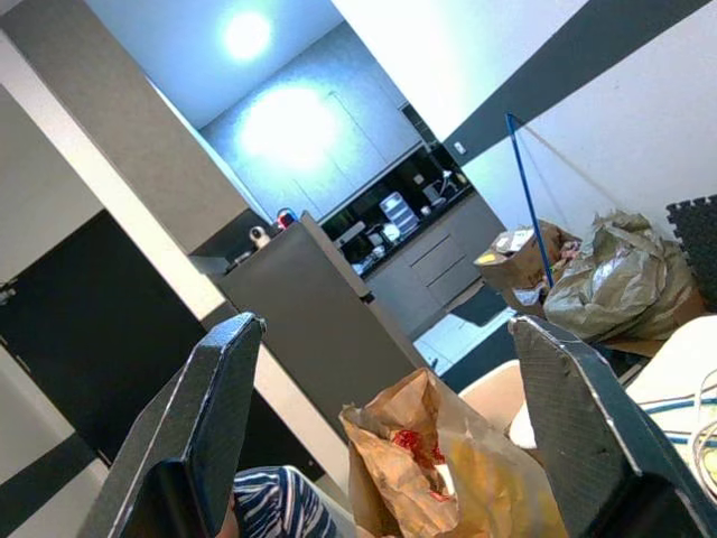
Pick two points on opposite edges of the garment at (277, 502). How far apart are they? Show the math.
Actual span ≈ 16.7 cm
Opposite edges: (236, 502), (320, 502)
Span in the image = 320 − 236 = 84 px
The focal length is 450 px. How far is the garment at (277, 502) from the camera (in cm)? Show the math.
Distance from the camera = focal length × actual span / span in the image = 450 × 16.7 / 84 = 89.5 cm
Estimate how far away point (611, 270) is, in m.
1.284
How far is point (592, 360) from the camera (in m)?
0.084
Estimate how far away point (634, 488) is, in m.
0.066
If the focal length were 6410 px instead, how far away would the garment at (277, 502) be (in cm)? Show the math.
Distance from the camera = focal length × actual span / span in the image = 6410 × 16.7 / 84 = 1274.4 cm
